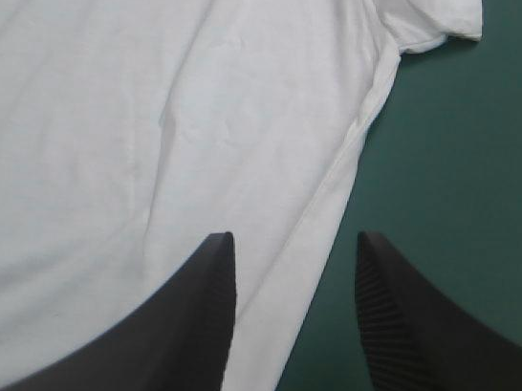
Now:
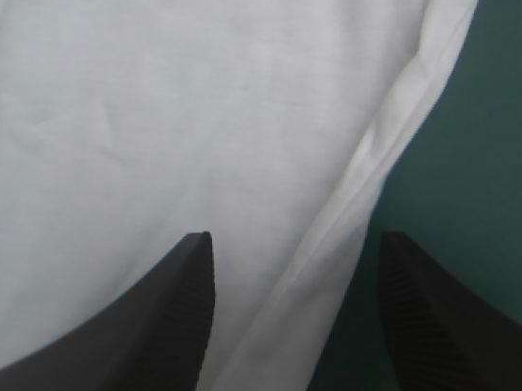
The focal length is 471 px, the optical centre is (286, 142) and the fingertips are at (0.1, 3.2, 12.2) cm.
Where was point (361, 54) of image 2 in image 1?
[347, 91]
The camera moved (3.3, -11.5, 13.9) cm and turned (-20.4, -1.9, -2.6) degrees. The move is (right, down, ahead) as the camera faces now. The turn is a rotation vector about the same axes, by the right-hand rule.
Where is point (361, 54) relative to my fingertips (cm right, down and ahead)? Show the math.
Match in image 1: (347, 91)
Lens distortion: small
Without the rotation = (347, 91) rotated by (20.4, 1.9, 2.6) degrees = (377, -91)
Parallax in y = -91 - 54 = -145 px
Pixels from centre = -91 - 142 = -233 px
Depth = (focal length · move down - pixels from centre · move ahead) / parallax = (471 · (-11.5) - (-233) · 13.9) / (-145) = (-5416.5 - (-3238.7)) / (-145) = -2177.8 / (-145) = 15.0 cm
Right of the camera = (x - centre x) · depth / focal length = (361 - 286) · 15.0 / 471 = 2.4 cm
Down from the camera = (y - centre y) · depth / focal length = (54 - 142) · 15.0 / 471 = -2.8 cm
Offset = (right, down, depth) - fingertips = (2.4, -2.8, 15.0) - (0.1, 3.2, 12.2) = (2.3, -6.0, 2.8) cm
Is that point where the fingertips would close? no
